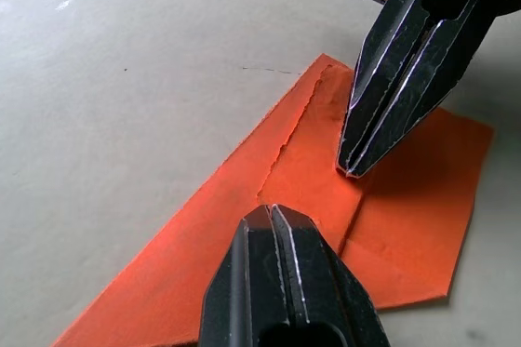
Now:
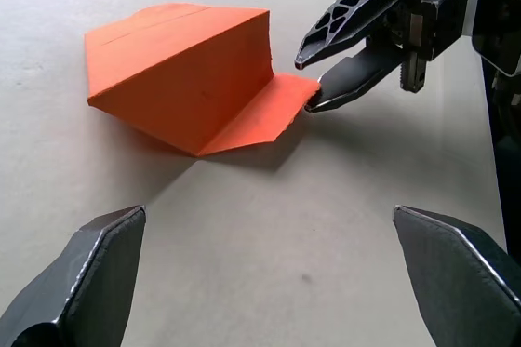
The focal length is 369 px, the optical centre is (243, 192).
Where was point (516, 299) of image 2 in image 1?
on the gripper
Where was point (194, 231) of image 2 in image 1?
hidden
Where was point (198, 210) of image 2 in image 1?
hidden
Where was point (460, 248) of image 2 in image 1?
on the gripper
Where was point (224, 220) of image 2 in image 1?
hidden
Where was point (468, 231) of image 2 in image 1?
on the gripper
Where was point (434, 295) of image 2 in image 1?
on the gripper
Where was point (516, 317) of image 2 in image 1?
on the gripper
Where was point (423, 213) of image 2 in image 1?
on the gripper
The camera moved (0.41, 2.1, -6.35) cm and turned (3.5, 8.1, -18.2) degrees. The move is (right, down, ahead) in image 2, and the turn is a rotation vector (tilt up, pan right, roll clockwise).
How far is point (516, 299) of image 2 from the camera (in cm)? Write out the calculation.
Match in image 1: it moves with the camera, so can't triangulate
Estimated depth ≈ 6.0 cm
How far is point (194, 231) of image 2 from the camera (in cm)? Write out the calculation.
Match in image 1: hidden, so can't triangulate
Estimated depth ≈ 15.2 cm
